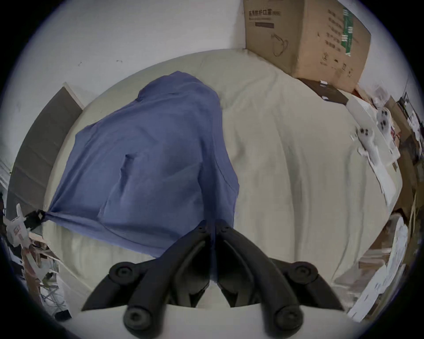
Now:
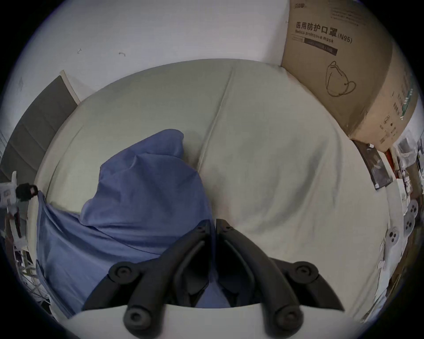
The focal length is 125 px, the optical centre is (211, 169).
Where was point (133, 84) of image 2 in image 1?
[136, 79]
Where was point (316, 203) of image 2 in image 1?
[250, 94]
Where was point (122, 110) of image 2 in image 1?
[136, 90]
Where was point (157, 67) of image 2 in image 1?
[151, 67]
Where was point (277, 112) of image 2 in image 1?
[229, 71]
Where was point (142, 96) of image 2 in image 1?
[148, 81]
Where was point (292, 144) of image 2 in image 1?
[235, 79]
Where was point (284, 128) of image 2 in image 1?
[232, 75]
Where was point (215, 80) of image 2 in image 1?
[193, 65]
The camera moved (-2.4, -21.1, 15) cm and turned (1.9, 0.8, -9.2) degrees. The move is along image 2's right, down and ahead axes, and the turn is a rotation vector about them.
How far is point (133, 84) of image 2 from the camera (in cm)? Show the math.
Same point in image 1: (136, 79)
Lens distortion: too large to triangulate
Depth by eye ≈ 37.5 cm
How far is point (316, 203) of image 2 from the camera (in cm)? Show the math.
Same point in image 1: (250, 94)
Lens distortion: too large to triangulate
Depth by eye ≈ 13.2 cm
